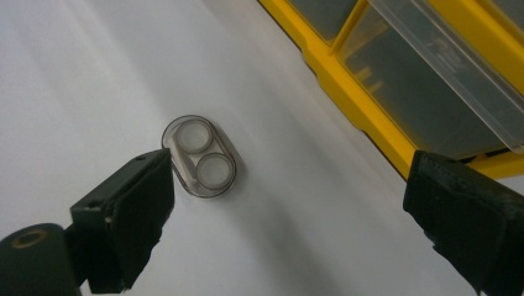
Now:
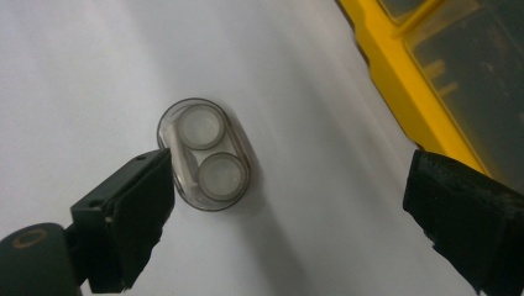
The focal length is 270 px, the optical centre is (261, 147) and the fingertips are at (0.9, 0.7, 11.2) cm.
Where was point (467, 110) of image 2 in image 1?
[390, 100]
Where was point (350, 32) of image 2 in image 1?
[300, 56]
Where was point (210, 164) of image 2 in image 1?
[204, 163]
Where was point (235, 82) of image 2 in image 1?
[217, 101]
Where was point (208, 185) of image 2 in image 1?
[204, 178]
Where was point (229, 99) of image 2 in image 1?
[214, 114]
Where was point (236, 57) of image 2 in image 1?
[216, 82]
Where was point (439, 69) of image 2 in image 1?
[367, 73]
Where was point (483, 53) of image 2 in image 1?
[399, 57]
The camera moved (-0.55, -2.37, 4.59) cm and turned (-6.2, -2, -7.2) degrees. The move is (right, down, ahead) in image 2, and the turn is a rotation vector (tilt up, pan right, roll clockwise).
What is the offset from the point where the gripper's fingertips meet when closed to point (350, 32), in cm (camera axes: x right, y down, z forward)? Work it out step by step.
Match in image 1: (300, 56)
Lens distortion: small
Corrected for the turn = (300, 56) rotated by (6.2, 2, 7.2) degrees = (325, 28)
Shift in x = 325 - 350 = -25 px
Pixels from centre = 325 - 261 = 64 px
Depth = (focal length · move right - pixels from centre · move ahead) / shift = (270 · (-0.55) - 64 · 4.59) / (-25) = (-148.5 - 293.76) / (-25) = -442.26 / (-25) = 17.7 cm
Right of the camera = (x - centre x) · depth / focal length = (350 - 261) · 17.7 / 270 = 5.8 cm
Down from the camera = (y - centre y) · depth / focal length = (32 - 147) · 17.7 / 270 = -7.5 cm
From the fingertips = (right, down, depth) - fingertips = (5.8, -7.5, 17.7) - (0.9, 0.7, 11.2) = (4.9, -8.2, 6.5) cm
Between the fingers? no
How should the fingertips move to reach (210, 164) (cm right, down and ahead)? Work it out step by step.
Match in image 1: (204, 163)
Lens distortion: small
Corrected for the turn = (204, 163) rotated by (6.2, 2, 7.2) degrees = (214, 127)
Shift in y = 127 - 164 = -37 px
Pixels from centre = 127 - 147 = -20 px
Depth = (focal length · move down - pixels from centre · move ahead) / shift = (270 · (-2.37) - (-20) · 4.59) / (-37) = (-639.9 - (-91.8)) / (-37) = -548.1 / (-37) = 14.8 cm
Right of the camera = (x - centre x) · depth / focal length = (210 - 261) · 14.8 / 270 = -2.8 cm
Down from the camera = (y - centre y) · depth / focal length = (164 - 147) · 14.8 / 270 = 0.9 cm
From the fingertips = (right, down, depth) - fingertips = (-2.8, 0.9, 14.8) - (0.9, 0.7, 11.2) = (-3.7, 0.2, 3.6) cm
Between the fingers? no
